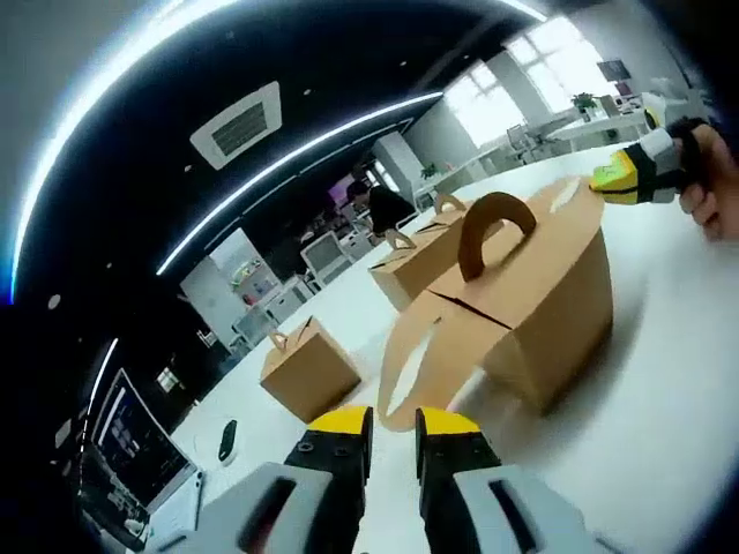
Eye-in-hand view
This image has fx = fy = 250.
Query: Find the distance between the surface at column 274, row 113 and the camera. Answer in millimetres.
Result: 1785mm.
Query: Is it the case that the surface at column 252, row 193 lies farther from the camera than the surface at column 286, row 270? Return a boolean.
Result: False
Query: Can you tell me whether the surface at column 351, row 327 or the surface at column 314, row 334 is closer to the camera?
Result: The surface at column 314, row 334.
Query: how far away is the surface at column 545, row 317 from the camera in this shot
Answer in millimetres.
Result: 94mm.
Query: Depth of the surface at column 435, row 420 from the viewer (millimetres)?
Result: 94mm.
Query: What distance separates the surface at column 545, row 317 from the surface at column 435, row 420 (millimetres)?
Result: 67mm.
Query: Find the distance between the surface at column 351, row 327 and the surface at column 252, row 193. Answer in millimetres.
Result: 4561mm.
